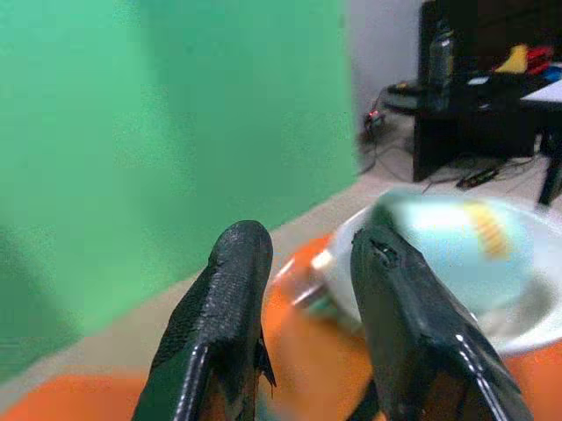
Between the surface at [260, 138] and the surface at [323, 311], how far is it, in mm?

Approximately 186 mm.

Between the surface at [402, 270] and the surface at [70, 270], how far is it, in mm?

Approximately 309 mm.

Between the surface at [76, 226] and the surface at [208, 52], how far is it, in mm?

Approximately 186 mm.

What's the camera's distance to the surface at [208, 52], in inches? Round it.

Approximately 12 in.

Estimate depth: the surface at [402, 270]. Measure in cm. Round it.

Approximately 7 cm.

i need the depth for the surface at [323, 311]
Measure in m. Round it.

Approximately 0.29 m.

